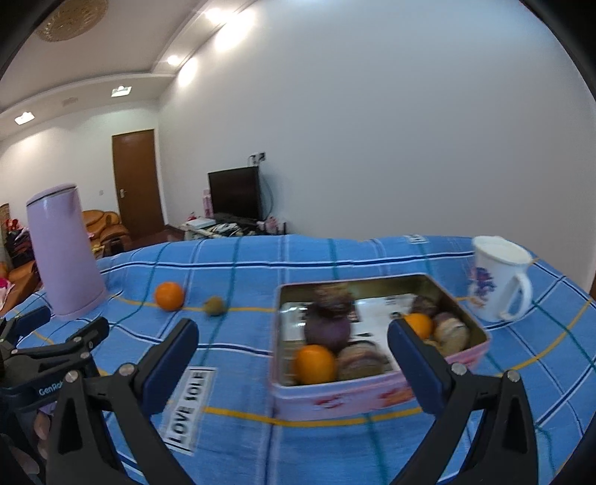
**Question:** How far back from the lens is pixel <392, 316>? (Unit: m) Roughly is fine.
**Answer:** 0.3 meters

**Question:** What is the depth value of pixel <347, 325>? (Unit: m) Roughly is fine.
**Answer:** 0.2 meters

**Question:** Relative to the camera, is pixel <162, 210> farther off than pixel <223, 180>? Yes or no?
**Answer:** yes

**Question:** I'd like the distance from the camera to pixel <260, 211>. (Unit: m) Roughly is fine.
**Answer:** 1.8 meters

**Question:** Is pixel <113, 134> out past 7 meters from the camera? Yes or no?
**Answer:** no

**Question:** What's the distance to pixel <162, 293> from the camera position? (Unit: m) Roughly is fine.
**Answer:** 0.3 meters

